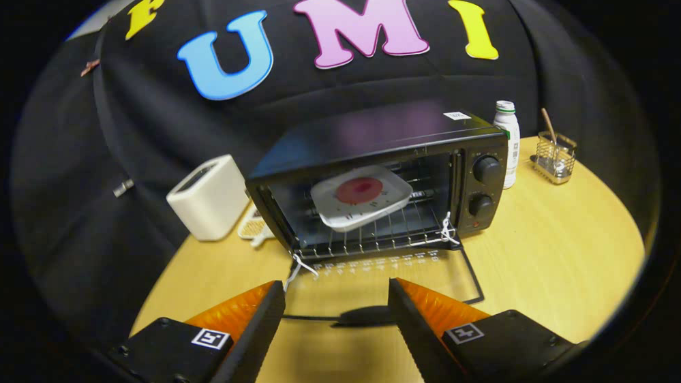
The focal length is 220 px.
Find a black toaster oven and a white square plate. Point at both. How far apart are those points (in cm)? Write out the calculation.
Black toaster oven: pixel (413, 143), depth ≈ 22.5 cm
White square plate: pixel (338, 213), depth ≈ 32.7 cm
Gap in the image plane ≈ 12.5 cm
Depth gap = 32.7 - 22.5 = 10.2 cm
Total distance = sqrt(gap in the image plane^2 + depth gap^2) = sqrt(12.5^2 + 10.2^2) = 16.1 cm
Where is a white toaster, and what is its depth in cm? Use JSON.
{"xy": [208, 197], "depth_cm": 44.3}
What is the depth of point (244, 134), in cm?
64.0
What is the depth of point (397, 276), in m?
0.294
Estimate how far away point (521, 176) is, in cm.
38.1
